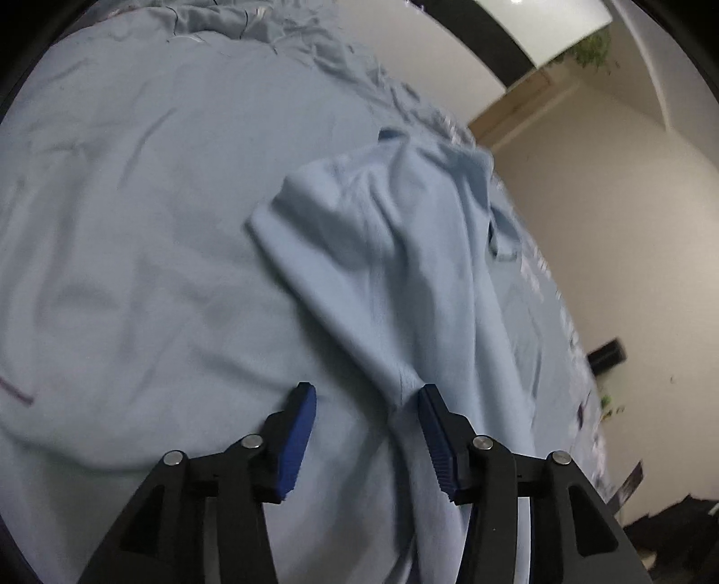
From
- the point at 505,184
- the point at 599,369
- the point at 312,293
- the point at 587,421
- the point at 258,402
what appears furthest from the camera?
the point at 505,184

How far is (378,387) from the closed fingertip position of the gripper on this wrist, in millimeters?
8

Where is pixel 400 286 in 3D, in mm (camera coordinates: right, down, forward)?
(17, -14, 131)

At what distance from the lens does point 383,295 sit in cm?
13.1

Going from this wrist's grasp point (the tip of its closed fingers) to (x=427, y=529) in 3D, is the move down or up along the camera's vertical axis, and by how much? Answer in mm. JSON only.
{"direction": "down", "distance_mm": 63}

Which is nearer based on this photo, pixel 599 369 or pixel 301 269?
pixel 301 269

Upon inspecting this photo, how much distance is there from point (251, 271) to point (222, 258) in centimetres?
1.5

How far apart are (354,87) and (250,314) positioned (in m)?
0.515

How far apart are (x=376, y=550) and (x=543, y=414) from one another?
26.5cm

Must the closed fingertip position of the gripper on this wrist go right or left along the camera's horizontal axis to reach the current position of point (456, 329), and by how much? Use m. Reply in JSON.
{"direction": "right", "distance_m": 0.043}

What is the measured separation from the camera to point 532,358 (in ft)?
0.912

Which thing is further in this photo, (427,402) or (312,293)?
(312,293)

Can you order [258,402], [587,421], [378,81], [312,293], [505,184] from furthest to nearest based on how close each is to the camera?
[505,184]
[378,81]
[587,421]
[312,293]
[258,402]

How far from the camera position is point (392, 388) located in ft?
0.381

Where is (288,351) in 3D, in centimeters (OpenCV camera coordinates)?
(-3.2, 1.5, 11.3)

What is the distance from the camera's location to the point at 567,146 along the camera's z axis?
1.668 m

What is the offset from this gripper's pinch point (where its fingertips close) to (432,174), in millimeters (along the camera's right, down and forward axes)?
(41, -120, 17)

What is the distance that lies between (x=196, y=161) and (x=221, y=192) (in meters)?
0.032

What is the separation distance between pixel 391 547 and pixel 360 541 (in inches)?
0.71

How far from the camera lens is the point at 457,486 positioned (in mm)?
62

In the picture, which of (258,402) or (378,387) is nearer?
(258,402)

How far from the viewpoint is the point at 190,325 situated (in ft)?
0.299

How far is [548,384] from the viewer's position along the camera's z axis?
29.8 cm

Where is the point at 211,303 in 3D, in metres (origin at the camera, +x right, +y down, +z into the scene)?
(-0.061, -0.005, 0.100)

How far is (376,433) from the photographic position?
0.394 feet

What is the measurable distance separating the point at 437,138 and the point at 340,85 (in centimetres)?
35.3

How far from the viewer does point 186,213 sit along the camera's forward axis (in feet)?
0.347
